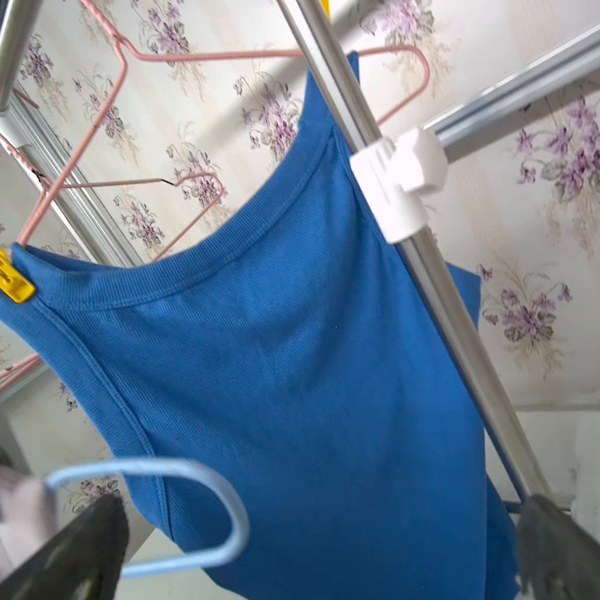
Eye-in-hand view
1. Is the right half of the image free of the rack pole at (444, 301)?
no
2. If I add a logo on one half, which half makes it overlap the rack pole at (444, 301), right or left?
right
